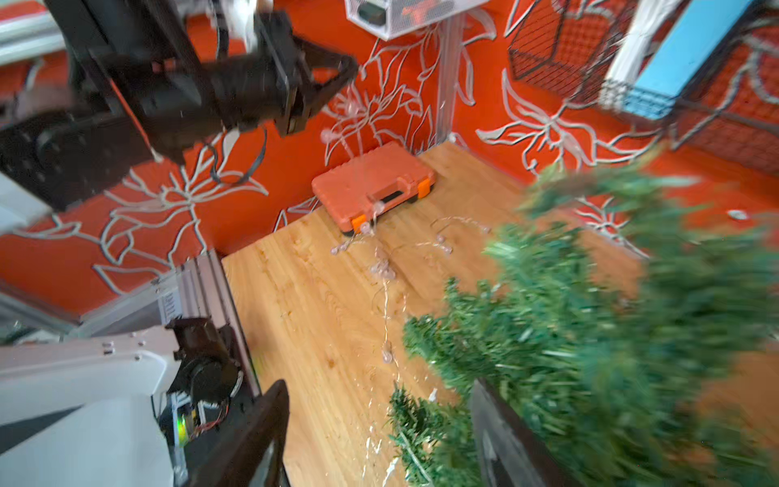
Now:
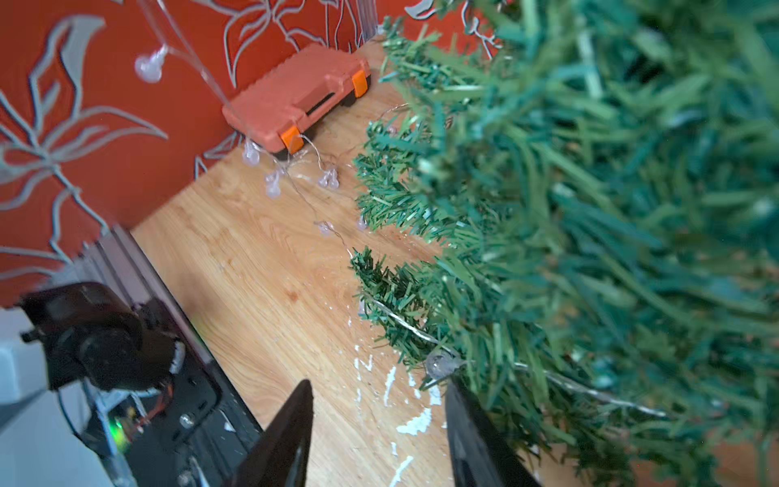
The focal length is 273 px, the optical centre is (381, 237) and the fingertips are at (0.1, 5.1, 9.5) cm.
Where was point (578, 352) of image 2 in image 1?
out of view
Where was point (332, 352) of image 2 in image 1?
[351, 425]
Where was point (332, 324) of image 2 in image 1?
[356, 399]
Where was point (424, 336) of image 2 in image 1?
[425, 473]
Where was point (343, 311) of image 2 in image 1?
[367, 391]
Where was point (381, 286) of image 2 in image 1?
[406, 420]
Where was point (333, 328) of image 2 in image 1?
[356, 403]
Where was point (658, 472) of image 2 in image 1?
out of view
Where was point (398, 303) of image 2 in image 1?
[415, 439]
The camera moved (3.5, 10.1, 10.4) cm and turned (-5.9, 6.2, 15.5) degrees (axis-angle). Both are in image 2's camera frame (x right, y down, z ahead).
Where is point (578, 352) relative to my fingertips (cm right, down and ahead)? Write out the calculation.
Match in image 1: out of view, so can't triangulate
Depth: about 7.8 cm
Right of the camera: about 5.6 cm
Down from the camera: about 3.0 cm
From the fingertips = (right, down, depth) - fingertips = (5.6, 3.0, 7.8) - (0.1, 5.1, 9.5) = (5.5, -2.1, -1.7) cm
Would closing now pinch that exact spot? no
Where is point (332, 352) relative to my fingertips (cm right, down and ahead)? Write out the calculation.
Match in image 1: (351, 425)
Lens distortion: small, but non-square pixels can throw off triangulation
Depth: about 33.4 cm
Right of the camera: about -5.9 cm
Down from the camera: about 13.1 cm
From the fingertips = (right, down, depth) - fingertips = (-5.9, 13.1, 33.4) - (0.1, 5.1, 9.5) = (-6.0, 8.0, 23.9) cm
Would closing now pinch that exact spot? no
